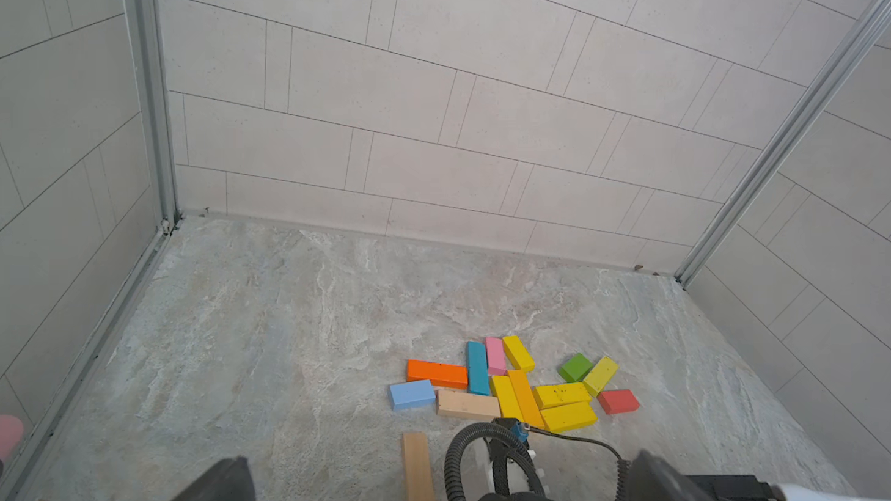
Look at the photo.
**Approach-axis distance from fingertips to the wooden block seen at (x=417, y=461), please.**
0.253 metres.

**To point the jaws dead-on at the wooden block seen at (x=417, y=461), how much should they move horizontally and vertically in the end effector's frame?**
Left 0.030 metres and down 0.340 metres.

